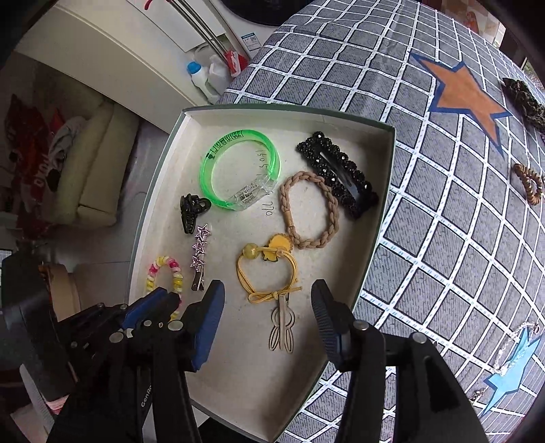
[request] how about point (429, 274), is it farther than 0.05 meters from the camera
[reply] yes
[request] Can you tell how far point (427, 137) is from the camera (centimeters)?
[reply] 13.6
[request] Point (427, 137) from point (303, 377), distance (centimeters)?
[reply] 24.5
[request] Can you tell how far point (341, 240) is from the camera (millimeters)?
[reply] 154
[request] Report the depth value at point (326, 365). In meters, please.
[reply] 0.118
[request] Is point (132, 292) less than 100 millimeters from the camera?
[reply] no
